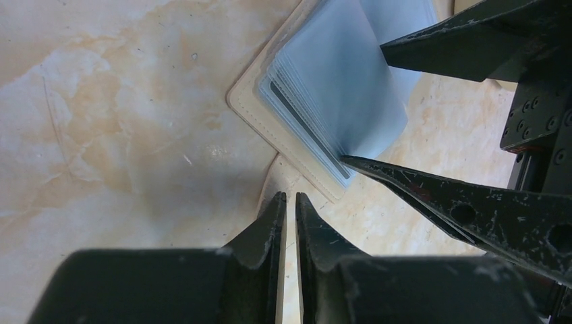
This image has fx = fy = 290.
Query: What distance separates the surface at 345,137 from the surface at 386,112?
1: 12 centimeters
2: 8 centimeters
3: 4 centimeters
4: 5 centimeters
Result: 3
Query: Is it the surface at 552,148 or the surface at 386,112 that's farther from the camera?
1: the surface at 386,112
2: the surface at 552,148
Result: 1
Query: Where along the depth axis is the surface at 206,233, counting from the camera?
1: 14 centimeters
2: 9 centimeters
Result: 1
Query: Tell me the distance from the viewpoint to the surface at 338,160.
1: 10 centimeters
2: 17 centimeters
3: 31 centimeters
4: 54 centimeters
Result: 2
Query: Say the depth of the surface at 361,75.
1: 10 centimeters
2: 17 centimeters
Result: 2
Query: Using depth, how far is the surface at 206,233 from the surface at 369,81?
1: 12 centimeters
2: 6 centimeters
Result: 1
